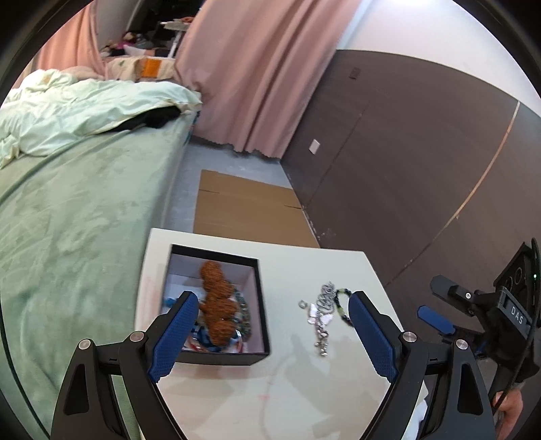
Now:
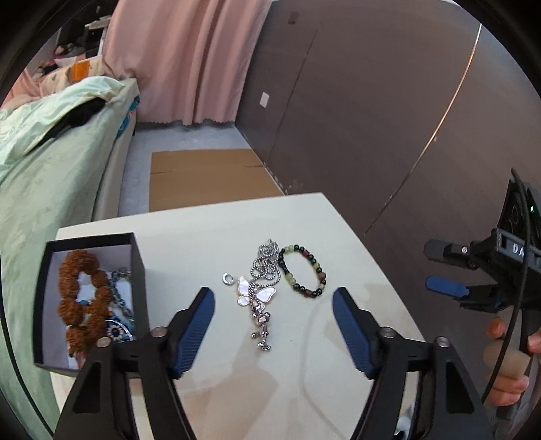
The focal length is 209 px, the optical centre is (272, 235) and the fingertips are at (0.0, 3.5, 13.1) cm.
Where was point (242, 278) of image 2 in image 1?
[313, 305]
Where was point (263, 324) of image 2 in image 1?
[324, 338]
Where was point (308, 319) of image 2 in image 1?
[348, 340]
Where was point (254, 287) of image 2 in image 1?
[319, 312]
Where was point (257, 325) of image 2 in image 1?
[319, 338]
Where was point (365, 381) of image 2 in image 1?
[387, 385]
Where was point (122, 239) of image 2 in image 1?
[247, 261]
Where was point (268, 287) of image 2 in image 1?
[327, 314]
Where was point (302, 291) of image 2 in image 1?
[347, 321]
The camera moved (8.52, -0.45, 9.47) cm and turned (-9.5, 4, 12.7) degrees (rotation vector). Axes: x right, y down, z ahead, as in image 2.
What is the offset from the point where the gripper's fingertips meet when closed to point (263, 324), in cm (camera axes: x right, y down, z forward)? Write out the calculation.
Same point in image 1: (324, 338)
Lens distortion: too large to triangulate
Depth by eye ≈ 18.5 cm
Right of the camera ≈ -0.8 cm
Down from the camera ≈ 8.5 cm
From the fingertips = (right, down, depth) - fingertips = (-0.8, 8.5, 18.5) - (0.0, 3.5, 13.1) = (-0.8, 5.0, 5.4) cm
Is that point where the fingertips would close? no
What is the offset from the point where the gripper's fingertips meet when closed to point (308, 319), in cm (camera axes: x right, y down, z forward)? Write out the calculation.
Same point in image 1: (348, 340)
Lens distortion: too large to triangulate
Depth by eye ≈ 20.5 cm
Right of the camera ≈ 3.8 cm
Down from the camera ≈ 8.8 cm
From the fingertips = (right, down, depth) - fingertips = (3.8, 8.8, 20.5) - (0.0, 3.5, 13.1) = (3.8, 5.3, 7.4) cm
Is that point where the fingertips would close? no
